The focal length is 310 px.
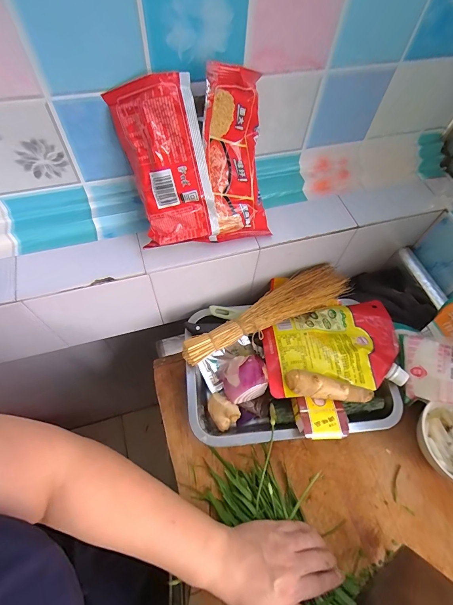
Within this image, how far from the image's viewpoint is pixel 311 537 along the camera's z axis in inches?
14.48

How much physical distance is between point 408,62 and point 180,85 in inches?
11.38

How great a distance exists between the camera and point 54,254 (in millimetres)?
406

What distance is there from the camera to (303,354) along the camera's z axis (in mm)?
444

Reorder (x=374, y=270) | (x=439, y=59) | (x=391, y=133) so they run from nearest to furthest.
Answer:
(x=439, y=59) < (x=391, y=133) < (x=374, y=270)

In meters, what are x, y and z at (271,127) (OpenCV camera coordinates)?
(0.058, -0.227, 0.409)

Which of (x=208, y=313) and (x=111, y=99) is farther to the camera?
(x=208, y=313)

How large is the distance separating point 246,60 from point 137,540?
1.646 ft

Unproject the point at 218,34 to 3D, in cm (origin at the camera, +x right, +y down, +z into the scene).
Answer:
(-0.8, -25.6, 30.1)

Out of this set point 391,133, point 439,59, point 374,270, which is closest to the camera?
point 439,59

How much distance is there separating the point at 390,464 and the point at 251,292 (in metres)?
0.318

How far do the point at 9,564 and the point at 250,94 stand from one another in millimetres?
424

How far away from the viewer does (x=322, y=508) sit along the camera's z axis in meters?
0.414

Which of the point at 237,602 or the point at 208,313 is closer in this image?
the point at 237,602

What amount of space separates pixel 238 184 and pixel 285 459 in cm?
37.4

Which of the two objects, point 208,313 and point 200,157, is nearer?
point 200,157

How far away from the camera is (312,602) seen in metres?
0.342

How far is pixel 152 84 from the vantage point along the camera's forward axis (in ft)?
0.990

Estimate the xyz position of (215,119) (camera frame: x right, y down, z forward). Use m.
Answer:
(-0.012, -0.192, 0.330)

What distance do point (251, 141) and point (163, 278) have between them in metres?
0.197

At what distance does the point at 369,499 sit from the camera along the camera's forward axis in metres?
0.422

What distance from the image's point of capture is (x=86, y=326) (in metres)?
0.458

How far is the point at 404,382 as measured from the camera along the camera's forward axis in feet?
1.411
